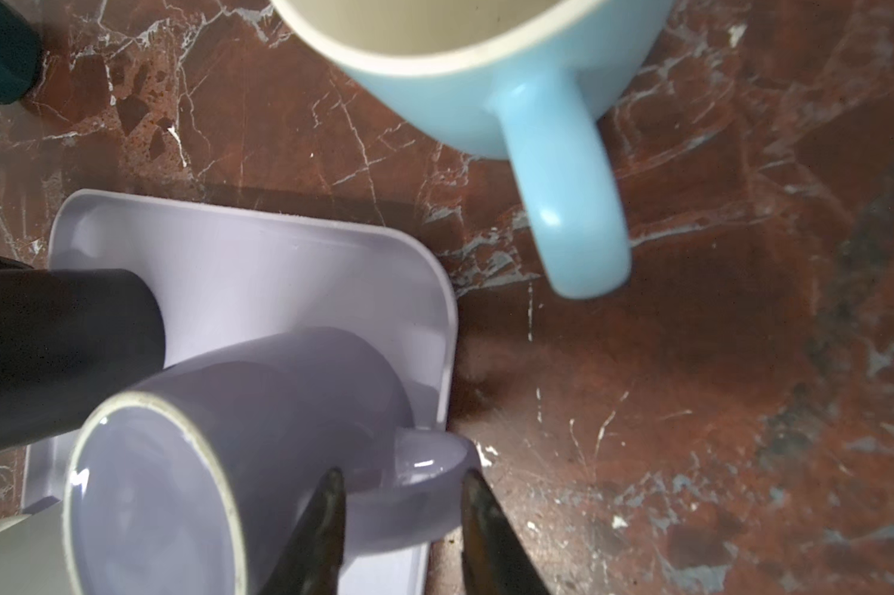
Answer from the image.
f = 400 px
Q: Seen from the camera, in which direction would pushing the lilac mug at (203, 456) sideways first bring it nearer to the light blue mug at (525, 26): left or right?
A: right
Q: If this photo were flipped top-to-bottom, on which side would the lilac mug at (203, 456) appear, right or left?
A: left
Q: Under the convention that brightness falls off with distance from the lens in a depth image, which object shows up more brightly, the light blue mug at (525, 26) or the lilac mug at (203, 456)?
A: the light blue mug
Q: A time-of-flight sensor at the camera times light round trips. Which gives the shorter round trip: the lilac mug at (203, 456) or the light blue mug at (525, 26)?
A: the light blue mug
